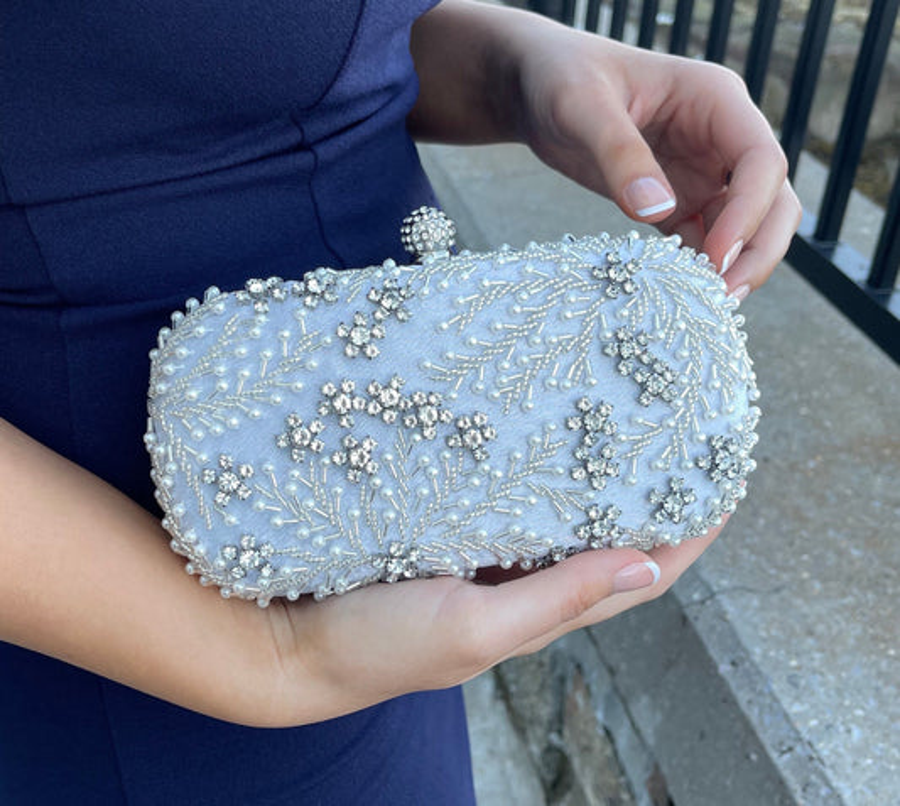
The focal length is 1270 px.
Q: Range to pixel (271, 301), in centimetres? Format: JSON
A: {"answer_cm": 40.5}
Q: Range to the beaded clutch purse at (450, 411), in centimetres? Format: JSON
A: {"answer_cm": 40.5}
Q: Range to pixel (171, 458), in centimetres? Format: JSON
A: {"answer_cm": 39.8}
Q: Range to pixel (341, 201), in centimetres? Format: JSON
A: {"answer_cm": 45.9}
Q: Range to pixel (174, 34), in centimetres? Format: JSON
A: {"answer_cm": 39.4}
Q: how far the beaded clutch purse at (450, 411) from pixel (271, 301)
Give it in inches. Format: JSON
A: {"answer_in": 2.6}
